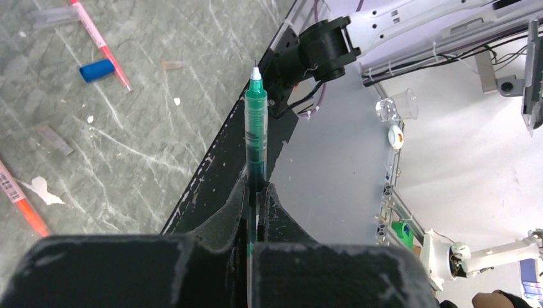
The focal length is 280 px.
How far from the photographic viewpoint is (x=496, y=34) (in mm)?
585

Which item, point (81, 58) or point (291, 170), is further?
point (291, 170)

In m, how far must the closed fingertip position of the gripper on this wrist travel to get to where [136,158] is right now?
0.228

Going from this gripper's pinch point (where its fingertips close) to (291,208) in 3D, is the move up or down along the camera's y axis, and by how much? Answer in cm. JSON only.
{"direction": "down", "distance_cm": 7.6}

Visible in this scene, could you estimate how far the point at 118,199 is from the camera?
301 millimetres

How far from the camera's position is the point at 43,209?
0.837ft

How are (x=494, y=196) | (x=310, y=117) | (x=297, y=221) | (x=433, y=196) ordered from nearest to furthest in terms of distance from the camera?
(x=297, y=221) → (x=310, y=117) → (x=494, y=196) → (x=433, y=196)

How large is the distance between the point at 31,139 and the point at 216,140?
207mm

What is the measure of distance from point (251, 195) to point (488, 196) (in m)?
1.783

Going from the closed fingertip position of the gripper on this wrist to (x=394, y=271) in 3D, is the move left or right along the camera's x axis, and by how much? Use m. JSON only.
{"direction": "right", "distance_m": 0.020}

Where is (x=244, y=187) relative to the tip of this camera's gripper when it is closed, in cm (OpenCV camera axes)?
(-0.6, -0.3, -2.0)

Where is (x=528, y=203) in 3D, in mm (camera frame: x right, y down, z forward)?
(1318, 242, 1399)

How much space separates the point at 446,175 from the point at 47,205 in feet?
5.260

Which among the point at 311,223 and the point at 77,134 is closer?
the point at 77,134

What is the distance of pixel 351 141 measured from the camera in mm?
679

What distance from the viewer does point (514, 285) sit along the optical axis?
177.5cm

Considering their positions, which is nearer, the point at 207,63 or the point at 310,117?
the point at 207,63

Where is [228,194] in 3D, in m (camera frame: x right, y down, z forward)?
(-0.061, 0.056, 0.402)

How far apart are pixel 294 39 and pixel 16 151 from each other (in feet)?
1.566

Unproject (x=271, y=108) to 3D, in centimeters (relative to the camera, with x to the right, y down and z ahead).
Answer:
(0.1, -8.2, 48.0)

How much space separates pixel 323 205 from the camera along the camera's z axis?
1.832 feet

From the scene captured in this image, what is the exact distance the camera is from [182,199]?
1.159 ft

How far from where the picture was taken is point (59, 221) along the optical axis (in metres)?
0.262

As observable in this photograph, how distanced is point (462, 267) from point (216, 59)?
90.0 cm

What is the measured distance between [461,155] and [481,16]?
82.0cm

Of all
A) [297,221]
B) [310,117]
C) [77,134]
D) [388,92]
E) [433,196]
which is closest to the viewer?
[77,134]

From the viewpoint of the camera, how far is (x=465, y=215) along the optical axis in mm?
1676
